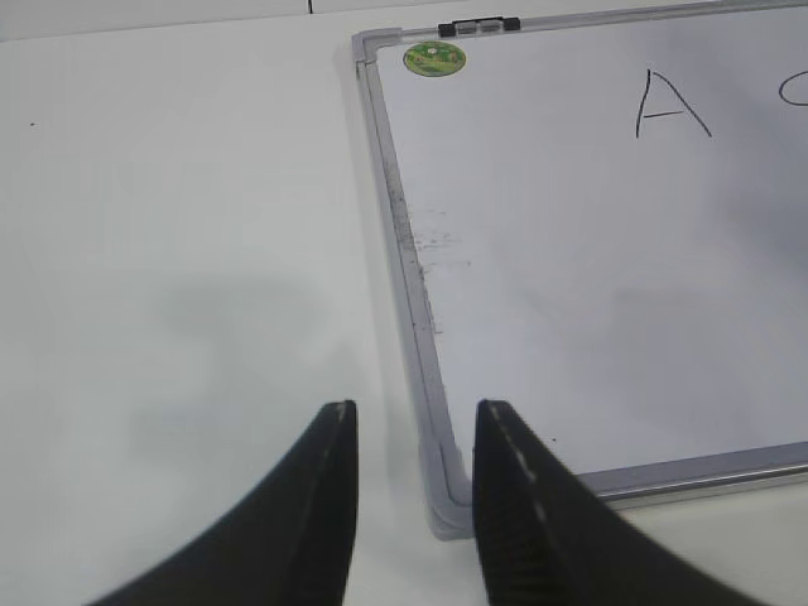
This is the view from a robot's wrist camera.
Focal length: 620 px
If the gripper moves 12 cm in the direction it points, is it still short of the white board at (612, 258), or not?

Yes

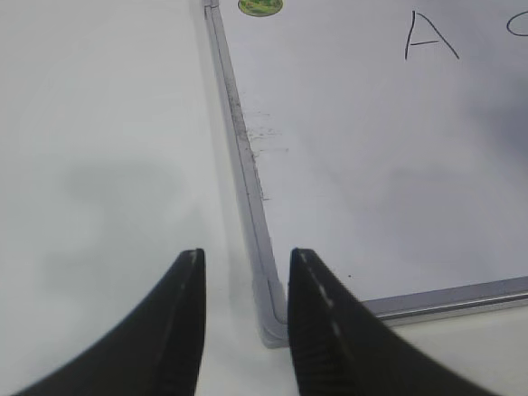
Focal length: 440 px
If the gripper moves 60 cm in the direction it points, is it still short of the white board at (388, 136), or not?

No

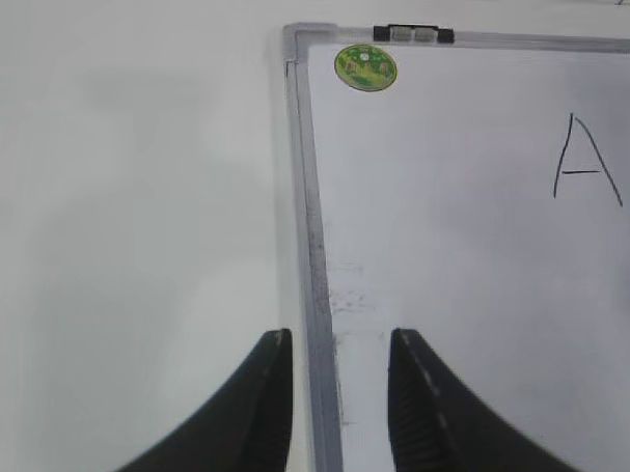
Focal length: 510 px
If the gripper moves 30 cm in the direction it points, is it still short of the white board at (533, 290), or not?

No

